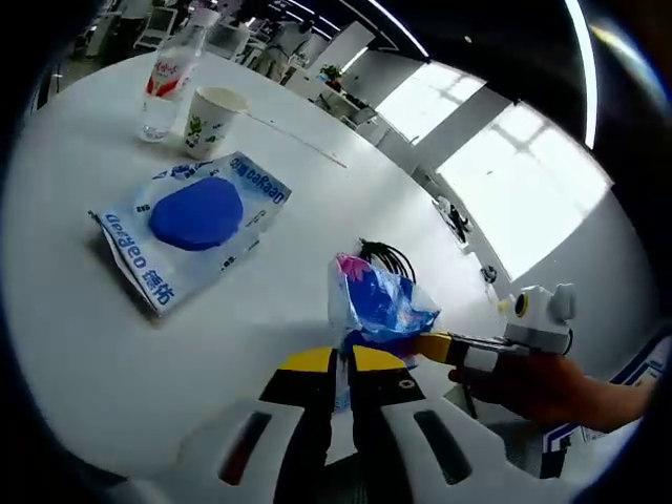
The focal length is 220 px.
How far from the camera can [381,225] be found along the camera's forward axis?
1.584 feet

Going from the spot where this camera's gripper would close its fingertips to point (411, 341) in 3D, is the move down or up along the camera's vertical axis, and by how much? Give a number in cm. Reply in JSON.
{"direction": "down", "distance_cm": 2.8}

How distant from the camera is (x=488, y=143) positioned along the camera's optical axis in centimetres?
216.7

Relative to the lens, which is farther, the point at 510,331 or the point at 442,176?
the point at 442,176

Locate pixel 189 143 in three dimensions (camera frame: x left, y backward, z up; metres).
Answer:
(0.187, -0.198, 0.130)

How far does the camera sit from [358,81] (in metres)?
4.706

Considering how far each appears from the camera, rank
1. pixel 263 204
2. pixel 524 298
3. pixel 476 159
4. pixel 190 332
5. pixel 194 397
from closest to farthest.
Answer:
pixel 194 397 < pixel 190 332 < pixel 524 298 < pixel 263 204 < pixel 476 159

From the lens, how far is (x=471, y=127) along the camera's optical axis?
2364 millimetres

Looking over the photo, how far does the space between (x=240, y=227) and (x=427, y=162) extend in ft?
10.548

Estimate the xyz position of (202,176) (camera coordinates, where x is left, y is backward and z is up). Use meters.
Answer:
(0.158, -0.202, 0.082)

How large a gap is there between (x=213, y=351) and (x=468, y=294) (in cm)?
81.0

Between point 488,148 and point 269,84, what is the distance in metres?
2.712

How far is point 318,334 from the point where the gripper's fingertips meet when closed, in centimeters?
9.1

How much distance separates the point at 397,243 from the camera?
1.589ft

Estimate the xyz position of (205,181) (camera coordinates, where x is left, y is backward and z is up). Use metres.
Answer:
(0.150, -0.199, 0.075)

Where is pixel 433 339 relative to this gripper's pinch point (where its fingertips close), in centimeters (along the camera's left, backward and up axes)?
(-8.0, -4.3, -2.6)

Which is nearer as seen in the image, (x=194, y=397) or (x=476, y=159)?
(x=194, y=397)

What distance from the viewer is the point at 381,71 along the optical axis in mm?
4158

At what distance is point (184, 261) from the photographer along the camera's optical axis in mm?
146

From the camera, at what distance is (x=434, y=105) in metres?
3.004

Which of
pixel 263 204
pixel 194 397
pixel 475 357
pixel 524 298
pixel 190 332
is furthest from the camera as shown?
pixel 263 204

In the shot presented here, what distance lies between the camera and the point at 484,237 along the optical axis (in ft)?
6.751

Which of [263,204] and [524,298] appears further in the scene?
[263,204]

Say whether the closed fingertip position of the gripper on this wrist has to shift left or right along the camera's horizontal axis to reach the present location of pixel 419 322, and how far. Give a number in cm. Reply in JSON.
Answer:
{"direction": "right", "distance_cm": 7.1}

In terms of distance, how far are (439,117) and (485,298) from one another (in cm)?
324.0

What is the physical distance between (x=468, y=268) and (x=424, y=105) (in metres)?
3.523

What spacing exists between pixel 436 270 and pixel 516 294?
1.854m
